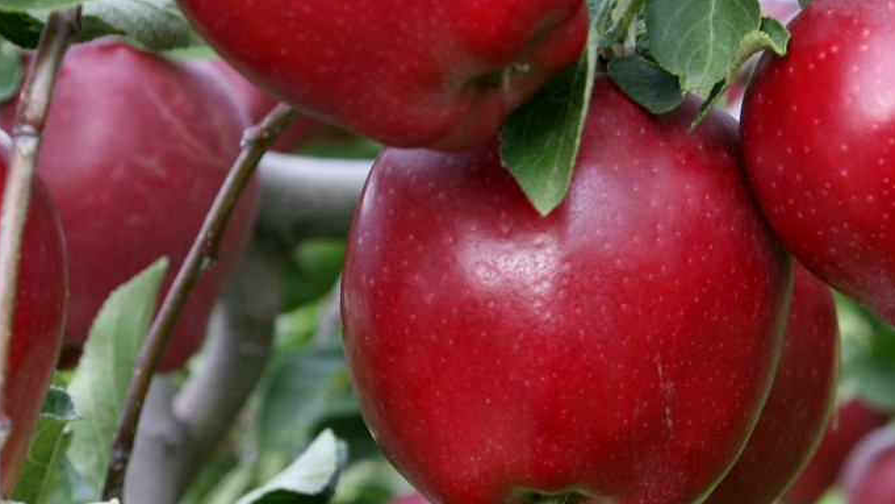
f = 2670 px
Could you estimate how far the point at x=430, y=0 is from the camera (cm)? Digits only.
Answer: 42.4
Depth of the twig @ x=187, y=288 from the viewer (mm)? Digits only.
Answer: 505
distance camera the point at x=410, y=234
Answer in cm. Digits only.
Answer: 48.1
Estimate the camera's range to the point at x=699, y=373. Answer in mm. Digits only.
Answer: 474
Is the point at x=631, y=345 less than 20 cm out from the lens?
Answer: no
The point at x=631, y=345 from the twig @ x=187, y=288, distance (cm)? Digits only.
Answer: 8.9
